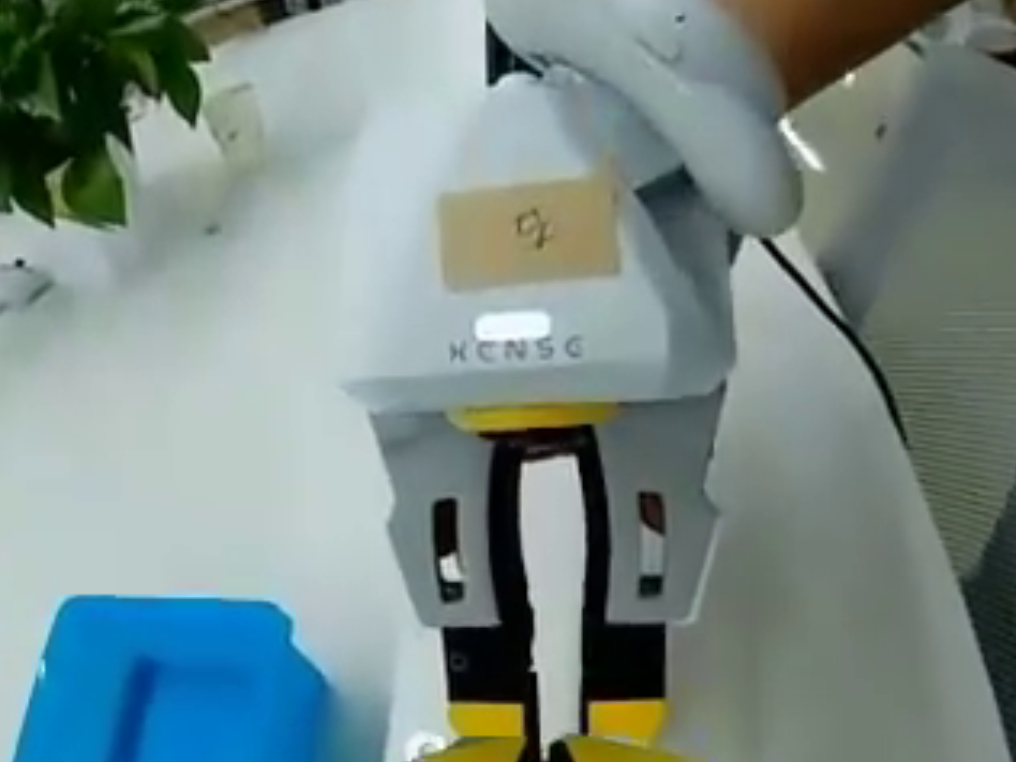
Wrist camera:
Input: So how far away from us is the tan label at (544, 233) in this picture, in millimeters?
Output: 92 millimeters
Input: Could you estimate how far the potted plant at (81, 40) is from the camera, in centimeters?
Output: 38.4 centimeters
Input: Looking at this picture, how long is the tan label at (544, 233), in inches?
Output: 1.0 inches
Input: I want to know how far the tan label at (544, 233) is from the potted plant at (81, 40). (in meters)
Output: 0.551 meters
